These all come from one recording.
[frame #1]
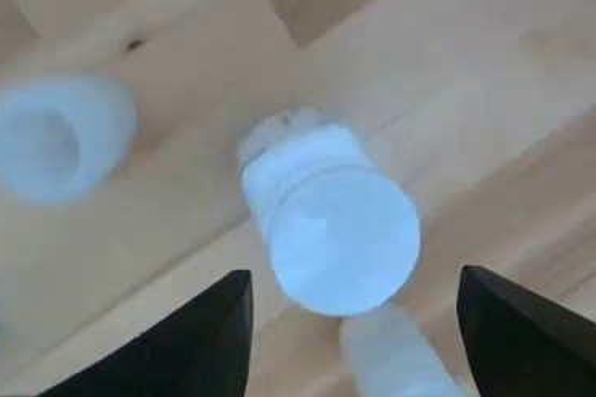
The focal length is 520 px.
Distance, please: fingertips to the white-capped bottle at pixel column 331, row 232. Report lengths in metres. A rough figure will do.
0.02
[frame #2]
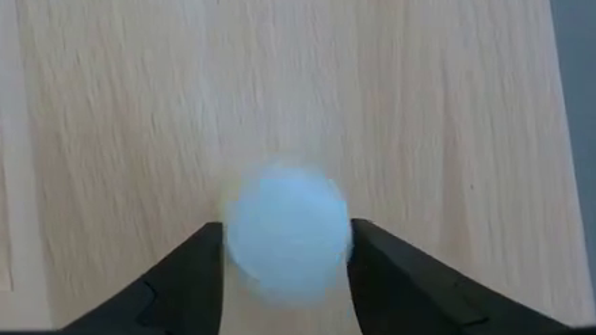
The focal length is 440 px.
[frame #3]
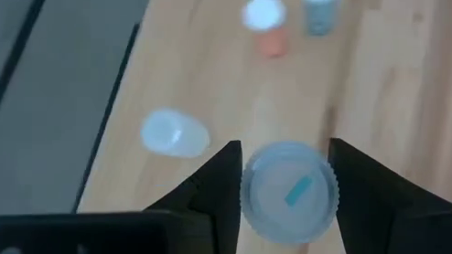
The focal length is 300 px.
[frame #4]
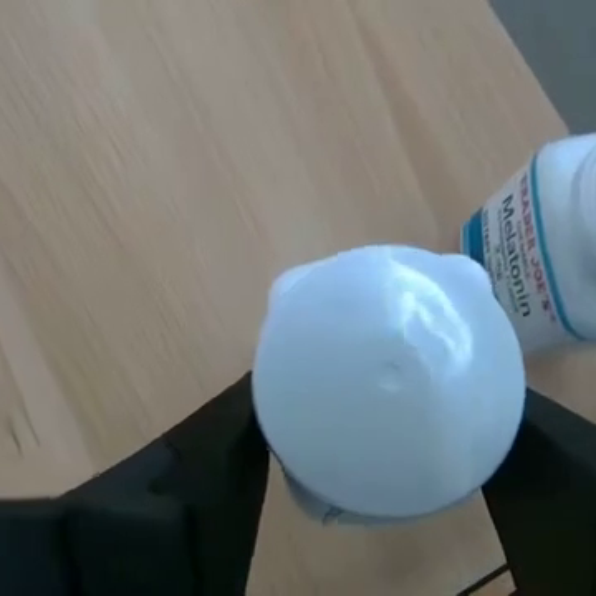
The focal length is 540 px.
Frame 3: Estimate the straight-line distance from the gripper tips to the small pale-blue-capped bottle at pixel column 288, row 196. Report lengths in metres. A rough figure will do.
0.02
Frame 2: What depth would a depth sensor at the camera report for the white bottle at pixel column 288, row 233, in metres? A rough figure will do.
0.09
